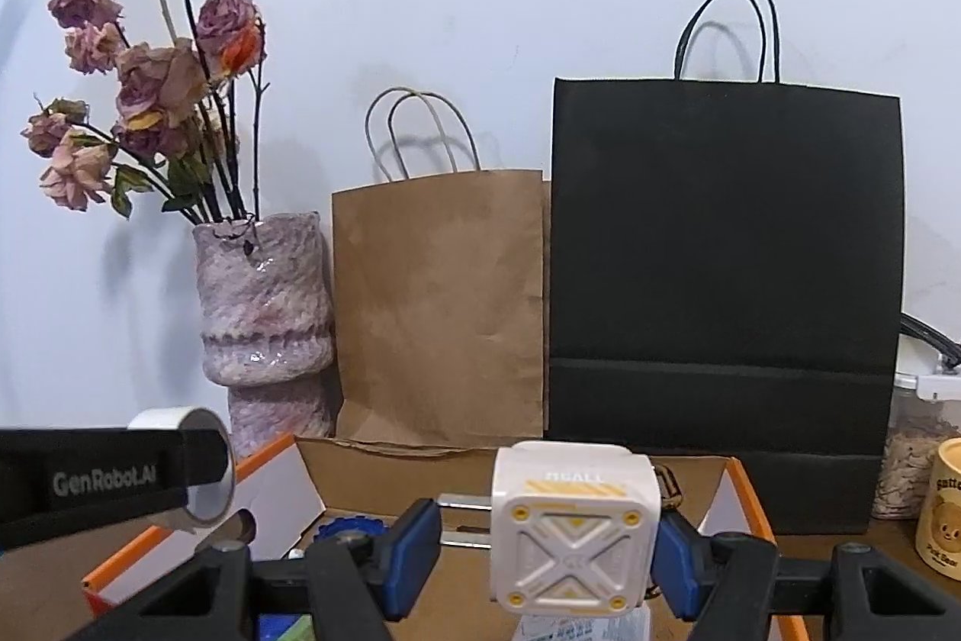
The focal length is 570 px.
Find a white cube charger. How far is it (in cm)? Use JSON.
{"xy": [572, 509], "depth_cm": 12.6}
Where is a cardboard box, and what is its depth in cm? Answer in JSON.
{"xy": [454, 622], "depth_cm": 31.4}
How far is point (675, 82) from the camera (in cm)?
34.8
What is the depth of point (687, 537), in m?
0.11
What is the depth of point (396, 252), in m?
0.47
